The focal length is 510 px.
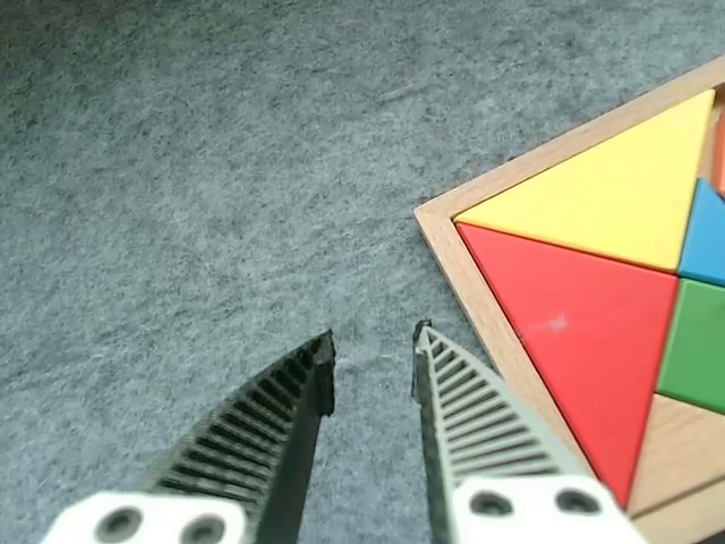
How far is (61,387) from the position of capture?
201mm

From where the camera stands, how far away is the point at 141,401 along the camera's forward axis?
19.0 cm

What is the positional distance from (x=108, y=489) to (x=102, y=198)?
0.125 metres

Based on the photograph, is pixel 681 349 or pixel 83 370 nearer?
pixel 681 349

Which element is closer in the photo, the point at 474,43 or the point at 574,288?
the point at 574,288

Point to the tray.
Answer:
(452,265)

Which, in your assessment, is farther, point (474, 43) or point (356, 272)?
point (474, 43)

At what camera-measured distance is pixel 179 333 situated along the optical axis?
0.197 metres

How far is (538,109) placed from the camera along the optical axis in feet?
0.640

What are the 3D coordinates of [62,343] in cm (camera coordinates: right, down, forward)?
(-12.1, 2.9, 20.8)

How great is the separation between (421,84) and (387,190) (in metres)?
0.051

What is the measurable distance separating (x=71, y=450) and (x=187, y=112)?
152mm

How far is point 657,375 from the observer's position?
0.469 ft

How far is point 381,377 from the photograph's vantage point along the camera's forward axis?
6.73 inches

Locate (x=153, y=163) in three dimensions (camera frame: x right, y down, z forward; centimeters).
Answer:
(-9.5, -4.9, 23.4)

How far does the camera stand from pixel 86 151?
0.815 ft

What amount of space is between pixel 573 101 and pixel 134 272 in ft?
0.611

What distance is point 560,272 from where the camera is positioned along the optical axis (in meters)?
0.160
